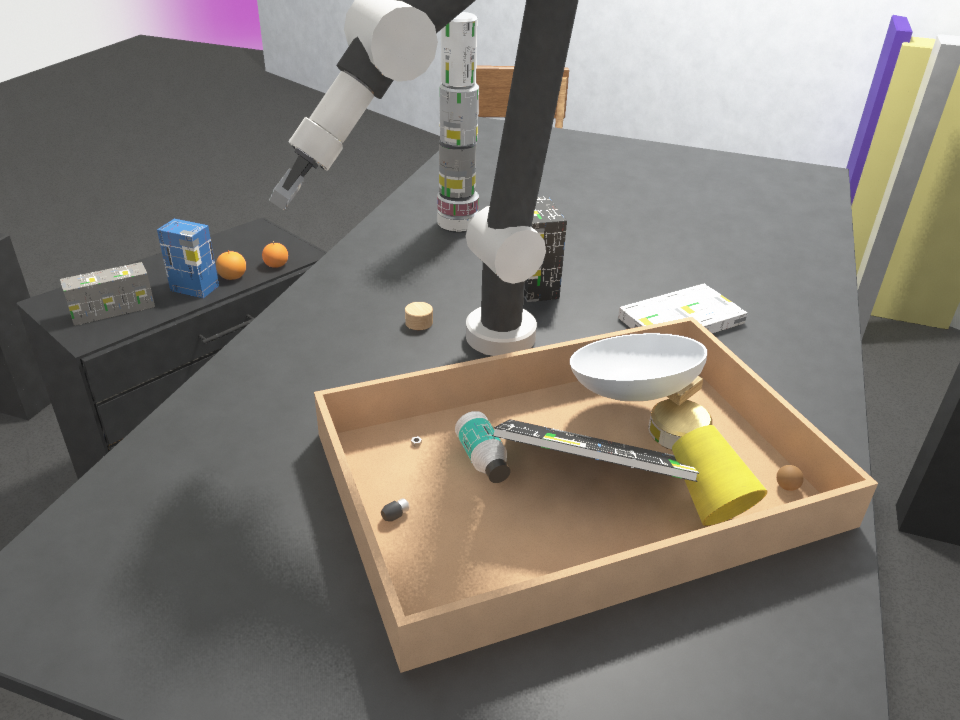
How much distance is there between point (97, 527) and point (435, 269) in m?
0.768

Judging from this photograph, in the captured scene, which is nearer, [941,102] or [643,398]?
[643,398]

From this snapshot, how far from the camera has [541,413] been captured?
46.73 inches

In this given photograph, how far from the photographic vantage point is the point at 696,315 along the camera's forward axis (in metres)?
1.385

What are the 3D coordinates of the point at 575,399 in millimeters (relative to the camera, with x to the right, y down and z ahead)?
(143, 59, 1216)

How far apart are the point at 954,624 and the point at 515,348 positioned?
145.7 cm

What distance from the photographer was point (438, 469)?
3.554 feet

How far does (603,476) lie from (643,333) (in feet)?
0.895

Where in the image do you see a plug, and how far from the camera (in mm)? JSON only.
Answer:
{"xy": [394, 509], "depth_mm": 994}

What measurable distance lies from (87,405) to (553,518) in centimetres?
127.5

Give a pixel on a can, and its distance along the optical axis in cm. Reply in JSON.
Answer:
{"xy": [459, 115], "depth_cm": 153.0}

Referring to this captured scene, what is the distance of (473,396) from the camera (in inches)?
46.98

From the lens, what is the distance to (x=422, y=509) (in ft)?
3.355

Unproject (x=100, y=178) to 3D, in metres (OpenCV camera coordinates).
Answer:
(-1.891, -0.905, 4.051)

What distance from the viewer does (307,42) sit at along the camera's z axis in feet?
17.003

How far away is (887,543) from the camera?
2195mm

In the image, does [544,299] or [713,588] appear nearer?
[713,588]

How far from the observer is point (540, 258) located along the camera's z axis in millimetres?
1236
